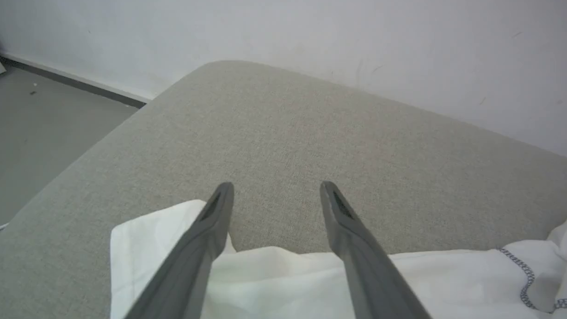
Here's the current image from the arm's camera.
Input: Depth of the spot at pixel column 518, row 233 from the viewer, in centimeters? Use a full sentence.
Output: The scene depth at the spot at pixel column 518, row 233 is 23.0 centimetres.
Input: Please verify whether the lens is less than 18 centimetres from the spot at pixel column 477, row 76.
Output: no
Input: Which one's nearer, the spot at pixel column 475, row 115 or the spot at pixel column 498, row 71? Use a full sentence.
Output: Looking at the spot at pixel column 475, row 115 and the spot at pixel column 498, row 71, what sits nearer the lens is the spot at pixel column 498, row 71.
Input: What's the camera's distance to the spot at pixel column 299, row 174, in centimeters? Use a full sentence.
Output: From the lens, the spot at pixel column 299, row 174 is about 25.8 centimetres away.
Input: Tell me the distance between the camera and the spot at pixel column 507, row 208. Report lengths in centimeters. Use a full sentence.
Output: In camera coordinates, the spot at pixel column 507, row 208 has a depth of 25.3 centimetres.
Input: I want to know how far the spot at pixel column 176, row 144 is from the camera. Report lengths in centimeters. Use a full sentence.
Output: The depth of the spot at pixel column 176, row 144 is 27.5 centimetres.
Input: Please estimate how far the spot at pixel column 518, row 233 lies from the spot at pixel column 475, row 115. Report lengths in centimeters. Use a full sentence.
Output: The segment joining the spot at pixel column 518, row 233 and the spot at pixel column 475, row 115 has a length of 35.4 centimetres.
